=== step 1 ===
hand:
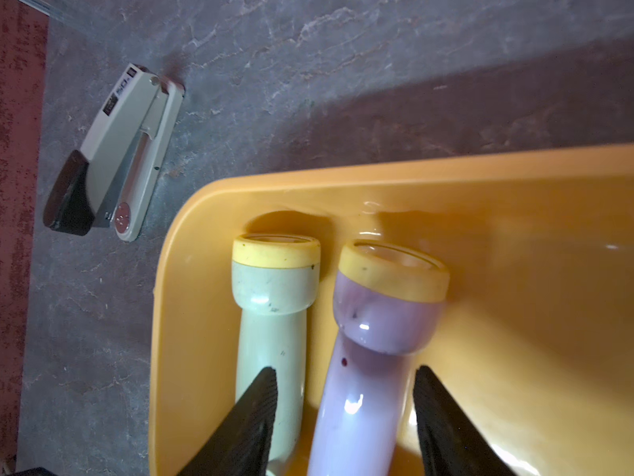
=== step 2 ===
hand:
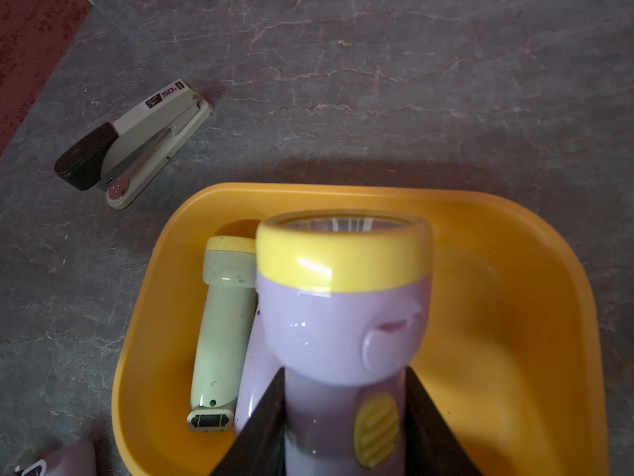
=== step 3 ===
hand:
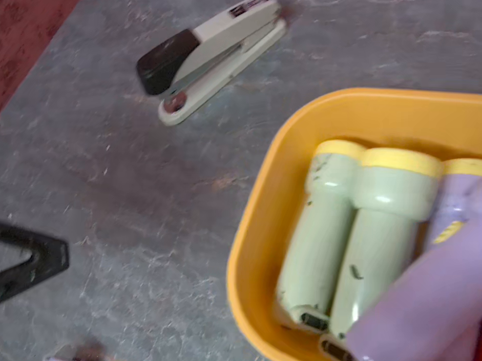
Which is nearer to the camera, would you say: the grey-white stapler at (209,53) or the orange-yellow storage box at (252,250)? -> the orange-yellow storage box
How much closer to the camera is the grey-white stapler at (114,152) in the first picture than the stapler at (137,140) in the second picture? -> 4.9 cm
